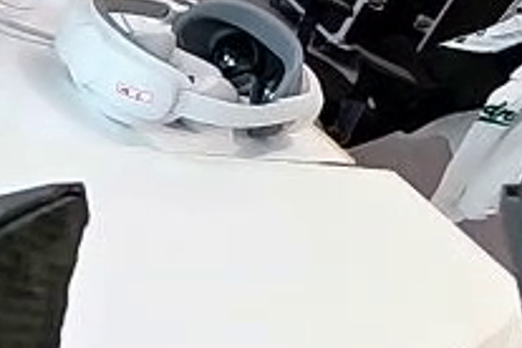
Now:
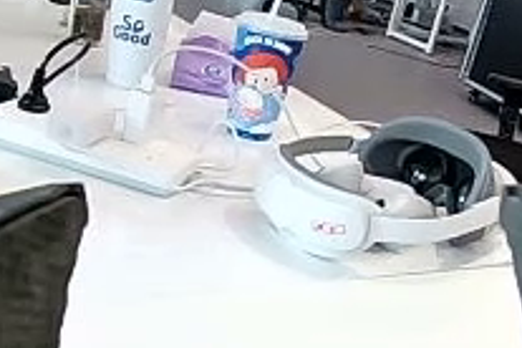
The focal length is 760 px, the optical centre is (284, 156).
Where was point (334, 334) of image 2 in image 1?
[124, 199]
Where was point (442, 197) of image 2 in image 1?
[248, 87]
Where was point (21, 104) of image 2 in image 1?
out of view
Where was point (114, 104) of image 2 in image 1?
out of view
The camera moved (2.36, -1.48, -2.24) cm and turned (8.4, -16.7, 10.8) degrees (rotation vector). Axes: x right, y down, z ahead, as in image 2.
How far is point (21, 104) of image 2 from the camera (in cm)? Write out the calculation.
In image 1: out of view, so can't triangulate
Depth by eye ≈ 78.8 cm
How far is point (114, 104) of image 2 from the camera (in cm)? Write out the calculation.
In image 1: out of view, so can't triangulate
Depth by eye ≈ 78.2 cm
